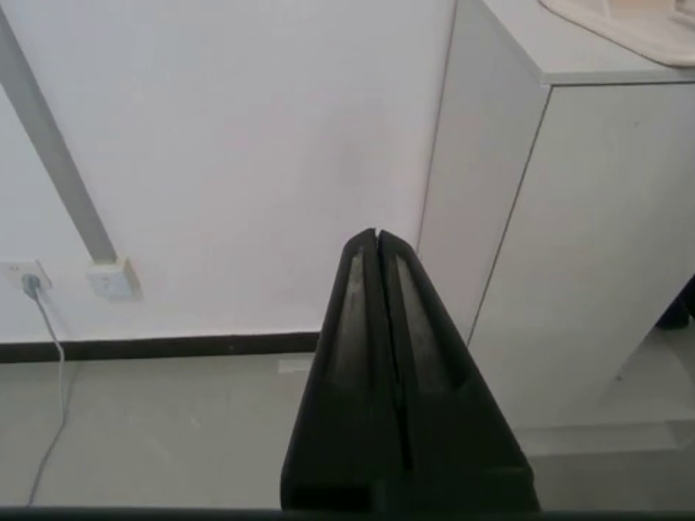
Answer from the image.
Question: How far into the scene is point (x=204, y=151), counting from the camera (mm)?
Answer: Approximately 579mm

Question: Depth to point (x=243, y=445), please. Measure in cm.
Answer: Approximately 74.8cm

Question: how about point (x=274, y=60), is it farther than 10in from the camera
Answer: Yes

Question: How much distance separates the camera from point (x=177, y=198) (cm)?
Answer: Approximately 62.0cm

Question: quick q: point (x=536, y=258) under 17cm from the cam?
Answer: No

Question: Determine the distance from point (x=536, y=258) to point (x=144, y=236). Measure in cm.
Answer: Approximately 51.0cm

